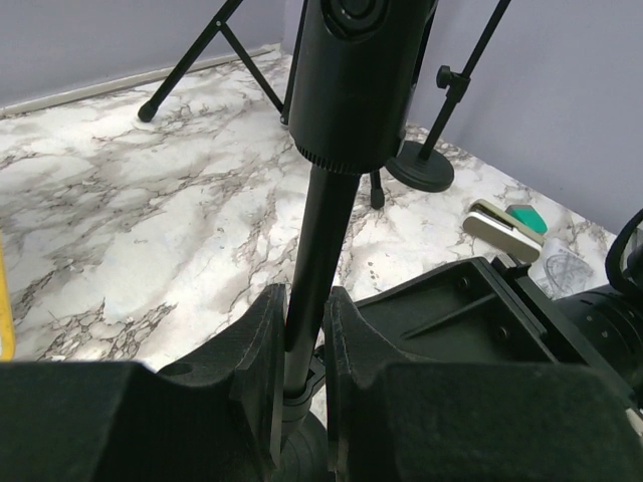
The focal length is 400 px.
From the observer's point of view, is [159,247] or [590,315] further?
[159,247]

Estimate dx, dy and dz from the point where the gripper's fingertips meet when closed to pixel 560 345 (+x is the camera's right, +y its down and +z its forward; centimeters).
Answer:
(10.9, 2.5, 2.1)

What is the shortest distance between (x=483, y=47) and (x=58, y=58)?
1.758 feet

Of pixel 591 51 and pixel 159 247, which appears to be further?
pixel 591 51

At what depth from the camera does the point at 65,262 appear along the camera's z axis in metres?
0.344

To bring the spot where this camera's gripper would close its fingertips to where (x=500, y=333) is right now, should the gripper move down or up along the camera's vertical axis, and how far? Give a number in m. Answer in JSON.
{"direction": "down", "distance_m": 0.021}

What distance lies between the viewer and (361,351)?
8.3 centimetres

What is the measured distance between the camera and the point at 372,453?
0.105ft

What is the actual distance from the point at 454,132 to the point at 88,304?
0.641 m

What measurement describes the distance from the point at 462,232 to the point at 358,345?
0.474 meters

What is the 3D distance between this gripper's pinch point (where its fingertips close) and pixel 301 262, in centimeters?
4.4

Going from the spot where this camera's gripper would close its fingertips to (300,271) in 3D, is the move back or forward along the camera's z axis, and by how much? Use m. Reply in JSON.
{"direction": "back", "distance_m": 0.039}

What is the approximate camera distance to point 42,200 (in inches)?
15.14

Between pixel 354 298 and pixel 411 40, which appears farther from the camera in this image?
pixel 354 298

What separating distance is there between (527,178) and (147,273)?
629 millimetres

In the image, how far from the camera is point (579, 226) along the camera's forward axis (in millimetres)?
614

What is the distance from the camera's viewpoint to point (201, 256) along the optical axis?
386mm

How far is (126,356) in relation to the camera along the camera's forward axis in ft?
0.990

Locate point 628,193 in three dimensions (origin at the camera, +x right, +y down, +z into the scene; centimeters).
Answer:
(48.0, -8.3, 61.5)

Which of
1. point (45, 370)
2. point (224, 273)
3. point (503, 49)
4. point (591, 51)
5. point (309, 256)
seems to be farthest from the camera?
point (503, 49)

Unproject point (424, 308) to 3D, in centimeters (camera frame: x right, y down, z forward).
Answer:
(4.7, 3.0, 18.6)

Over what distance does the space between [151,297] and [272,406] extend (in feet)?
0.931

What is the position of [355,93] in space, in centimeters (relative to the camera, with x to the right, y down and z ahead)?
(0.5, -2.7, 6.8)

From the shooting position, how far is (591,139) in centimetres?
60.6

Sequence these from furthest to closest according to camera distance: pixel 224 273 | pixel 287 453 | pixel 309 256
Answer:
pixel 224 273 → pixel 287 453 → pixel 309 256

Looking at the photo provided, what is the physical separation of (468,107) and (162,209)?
1.780 ft

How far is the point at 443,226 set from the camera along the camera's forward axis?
20.59 inches
